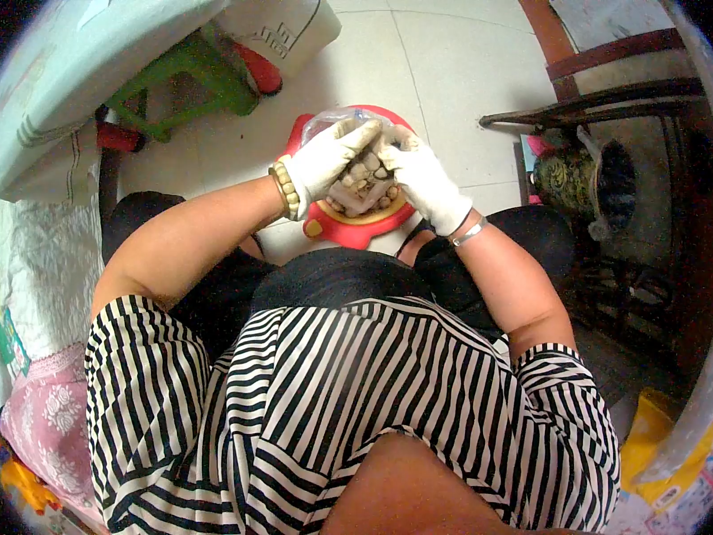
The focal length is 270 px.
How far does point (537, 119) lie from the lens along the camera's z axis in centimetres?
54.4

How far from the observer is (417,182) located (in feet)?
0.993

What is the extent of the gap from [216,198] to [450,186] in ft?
0.860

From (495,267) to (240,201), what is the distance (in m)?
0.298

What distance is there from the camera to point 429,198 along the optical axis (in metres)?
0.305

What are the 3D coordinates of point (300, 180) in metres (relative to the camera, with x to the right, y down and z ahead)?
(-0.061, -0.096, 0.286)

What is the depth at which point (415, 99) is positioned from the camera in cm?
63.4

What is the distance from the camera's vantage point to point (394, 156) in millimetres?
309

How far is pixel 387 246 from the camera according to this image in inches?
27.74

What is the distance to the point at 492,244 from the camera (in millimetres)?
305

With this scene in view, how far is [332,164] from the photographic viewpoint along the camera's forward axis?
290 millimetres

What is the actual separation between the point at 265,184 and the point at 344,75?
52.8 centimetres

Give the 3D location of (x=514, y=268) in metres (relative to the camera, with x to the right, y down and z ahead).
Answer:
(0.192, 0.000, 0.294)

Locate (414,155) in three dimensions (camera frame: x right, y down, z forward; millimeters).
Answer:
(69, -135, 307)

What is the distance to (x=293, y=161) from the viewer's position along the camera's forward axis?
29.3 cm

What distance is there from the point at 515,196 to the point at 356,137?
0.665m
